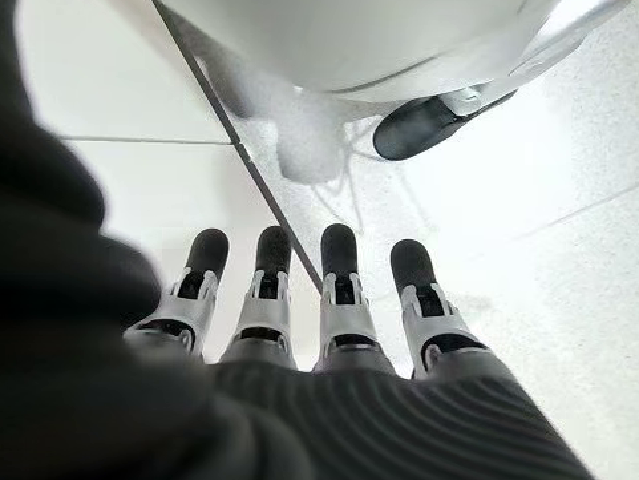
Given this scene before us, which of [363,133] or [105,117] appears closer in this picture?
[105,117]

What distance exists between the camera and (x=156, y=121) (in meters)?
0.388

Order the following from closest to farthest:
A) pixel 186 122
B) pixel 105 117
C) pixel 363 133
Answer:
1. pixel 105 117
2. pixel 186 122
3. pixel 363 133

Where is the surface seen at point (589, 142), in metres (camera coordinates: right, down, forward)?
(0.320, -0.118, 0.539)

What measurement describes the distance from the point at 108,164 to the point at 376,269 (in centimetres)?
41.9

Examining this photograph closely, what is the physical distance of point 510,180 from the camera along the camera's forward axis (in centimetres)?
56.5

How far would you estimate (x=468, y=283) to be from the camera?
60.6 cm

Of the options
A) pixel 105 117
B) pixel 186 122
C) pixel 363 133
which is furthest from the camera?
pixel 363 133

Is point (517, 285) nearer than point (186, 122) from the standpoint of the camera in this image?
No

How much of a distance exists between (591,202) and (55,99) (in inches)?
23.12

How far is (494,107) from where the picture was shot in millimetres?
548

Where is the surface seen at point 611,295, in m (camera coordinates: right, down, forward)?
(0.363, 0.068, 0.576)

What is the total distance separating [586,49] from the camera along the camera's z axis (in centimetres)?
51.7

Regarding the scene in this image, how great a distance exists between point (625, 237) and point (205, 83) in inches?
22.70

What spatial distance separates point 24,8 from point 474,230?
0.542 m

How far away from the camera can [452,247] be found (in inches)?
23.55

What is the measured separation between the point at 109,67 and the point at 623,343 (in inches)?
26.76

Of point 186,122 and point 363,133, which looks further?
point 363,133

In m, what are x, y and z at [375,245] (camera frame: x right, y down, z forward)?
(0.080, 0.007, 0.615)

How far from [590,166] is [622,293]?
0.540 ft

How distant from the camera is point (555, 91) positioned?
532 mm

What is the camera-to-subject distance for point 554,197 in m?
0.560

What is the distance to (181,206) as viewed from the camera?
354 millimetres
